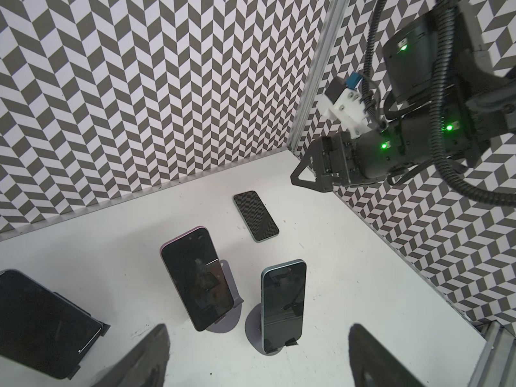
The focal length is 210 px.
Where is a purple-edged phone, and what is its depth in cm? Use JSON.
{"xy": [188, 254], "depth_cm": 31.1}
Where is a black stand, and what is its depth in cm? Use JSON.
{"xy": [229, 324], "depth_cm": 40.7}
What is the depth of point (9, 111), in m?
0.335
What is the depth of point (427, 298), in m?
0.525
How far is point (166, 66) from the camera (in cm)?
41.9
